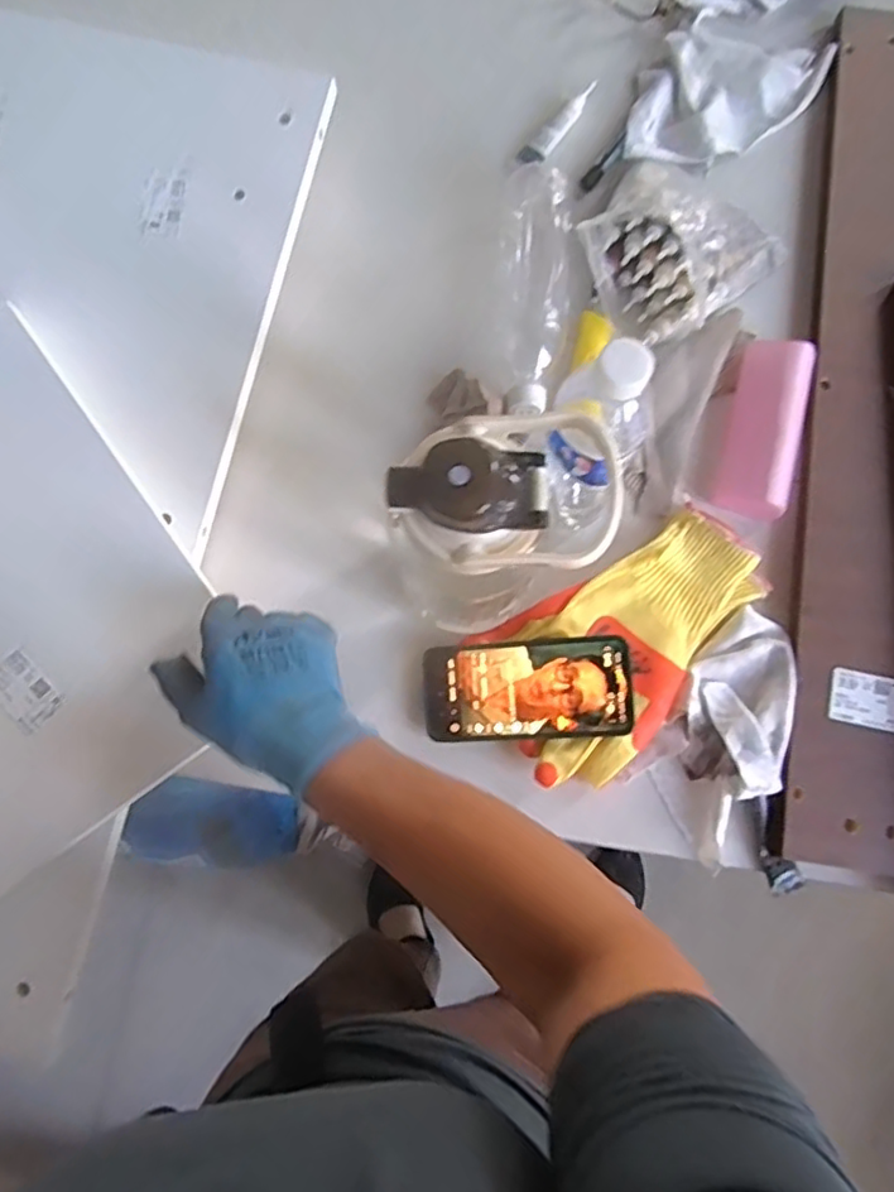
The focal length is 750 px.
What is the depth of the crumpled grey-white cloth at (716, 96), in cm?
71.0
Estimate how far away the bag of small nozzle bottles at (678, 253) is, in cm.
63.0
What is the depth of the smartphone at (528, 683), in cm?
57.8
